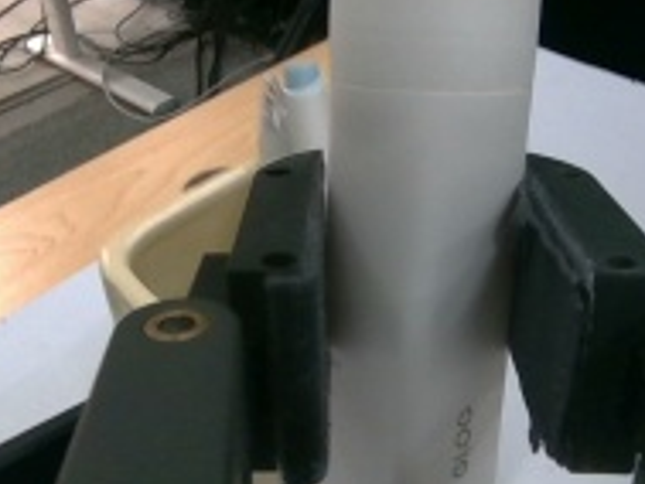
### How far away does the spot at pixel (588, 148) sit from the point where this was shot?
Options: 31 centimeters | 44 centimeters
44 centimeters

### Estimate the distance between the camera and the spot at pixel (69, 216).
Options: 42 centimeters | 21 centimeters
42 centimeters

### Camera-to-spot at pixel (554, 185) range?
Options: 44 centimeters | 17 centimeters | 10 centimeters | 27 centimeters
10 centimeters

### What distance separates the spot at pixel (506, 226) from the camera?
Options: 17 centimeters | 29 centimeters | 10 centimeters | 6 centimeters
10 centimeters

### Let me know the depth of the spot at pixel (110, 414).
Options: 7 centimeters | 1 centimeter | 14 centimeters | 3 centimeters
7 centimeters

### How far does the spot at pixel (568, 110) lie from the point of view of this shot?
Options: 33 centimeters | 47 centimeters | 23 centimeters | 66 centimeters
47 centimeters

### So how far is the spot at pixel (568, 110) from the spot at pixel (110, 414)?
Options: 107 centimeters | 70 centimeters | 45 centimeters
45 centimeters

